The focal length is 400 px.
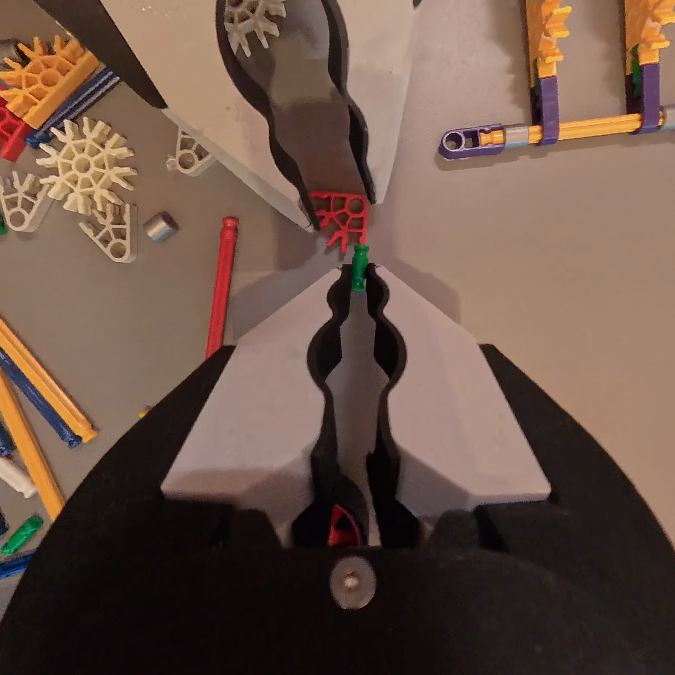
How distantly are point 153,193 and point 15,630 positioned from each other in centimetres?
15.3

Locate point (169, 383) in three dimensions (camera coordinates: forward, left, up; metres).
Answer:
(0.177, 0.071, -0.018)

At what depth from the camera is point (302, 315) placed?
4.14 inches

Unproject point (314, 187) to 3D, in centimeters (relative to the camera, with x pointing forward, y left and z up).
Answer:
(16.0, 0.9, 6.3)

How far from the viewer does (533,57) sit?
0.141 meters

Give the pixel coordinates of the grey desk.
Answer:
[551, 294]

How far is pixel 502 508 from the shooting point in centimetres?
6.3

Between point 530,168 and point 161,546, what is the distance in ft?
0.555

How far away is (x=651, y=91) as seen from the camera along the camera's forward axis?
135mm

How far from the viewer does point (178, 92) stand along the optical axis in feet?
0.320

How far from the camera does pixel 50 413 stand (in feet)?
0.580

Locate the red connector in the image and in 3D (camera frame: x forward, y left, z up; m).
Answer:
(342, 216), at (0.160, -0.003, 0.051)

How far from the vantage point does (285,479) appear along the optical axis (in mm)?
69

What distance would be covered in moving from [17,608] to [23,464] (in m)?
0.164

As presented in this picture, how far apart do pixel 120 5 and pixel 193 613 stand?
11.2cm

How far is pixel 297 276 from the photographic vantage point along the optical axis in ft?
0.544

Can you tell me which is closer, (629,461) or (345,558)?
(345,558)
